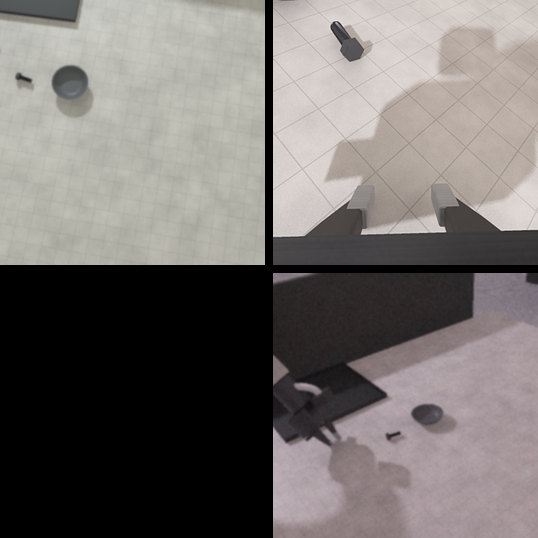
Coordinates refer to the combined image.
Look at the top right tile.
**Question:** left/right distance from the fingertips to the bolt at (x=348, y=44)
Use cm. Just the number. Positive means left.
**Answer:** 3.9

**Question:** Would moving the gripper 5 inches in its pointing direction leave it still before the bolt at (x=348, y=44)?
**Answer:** no

